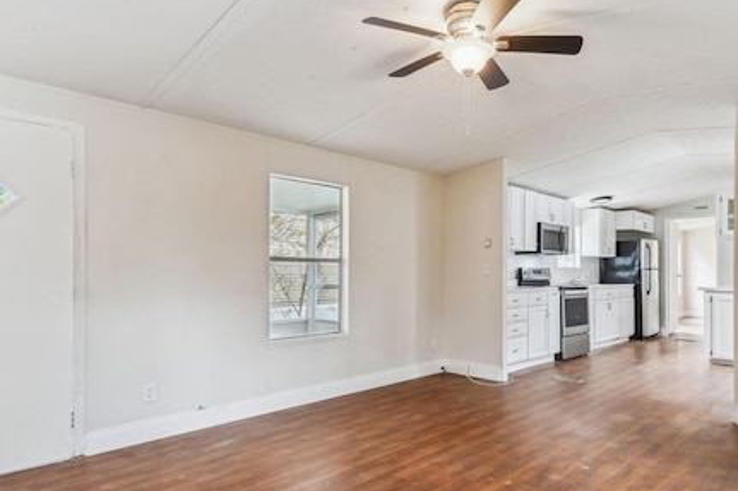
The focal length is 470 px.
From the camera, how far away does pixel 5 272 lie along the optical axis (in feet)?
10.5

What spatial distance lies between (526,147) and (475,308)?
183cm

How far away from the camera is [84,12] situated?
2.57 meters

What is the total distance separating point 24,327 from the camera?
127 inches

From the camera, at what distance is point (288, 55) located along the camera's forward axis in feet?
9.73

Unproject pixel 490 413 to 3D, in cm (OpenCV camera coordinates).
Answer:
(106, 145, 390)

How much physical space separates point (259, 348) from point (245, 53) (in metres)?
2.33

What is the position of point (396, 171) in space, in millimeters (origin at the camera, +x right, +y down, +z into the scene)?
(343, -800, 5283)

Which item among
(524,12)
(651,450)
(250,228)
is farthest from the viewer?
(250,228)

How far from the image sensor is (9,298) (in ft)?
10.5

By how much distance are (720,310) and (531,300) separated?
249cm

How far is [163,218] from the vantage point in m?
3.74

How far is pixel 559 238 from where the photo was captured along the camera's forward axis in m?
6.53

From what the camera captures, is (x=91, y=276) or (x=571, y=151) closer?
(x=91, y=276)

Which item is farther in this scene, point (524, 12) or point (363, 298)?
point (363, 298)

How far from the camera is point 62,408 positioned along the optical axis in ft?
10.8

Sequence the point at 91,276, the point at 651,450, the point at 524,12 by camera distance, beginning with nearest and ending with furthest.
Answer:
the point at 524,12 < the point at 651,450 < the point at 91,276

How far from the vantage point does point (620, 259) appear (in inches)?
313

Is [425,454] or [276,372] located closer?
[425,454]

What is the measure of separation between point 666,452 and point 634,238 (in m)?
6.00

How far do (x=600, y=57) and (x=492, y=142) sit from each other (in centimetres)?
171

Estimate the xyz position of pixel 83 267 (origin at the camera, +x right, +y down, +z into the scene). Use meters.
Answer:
(-1.83, 0.16, 3.42)

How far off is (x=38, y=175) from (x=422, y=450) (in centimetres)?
302
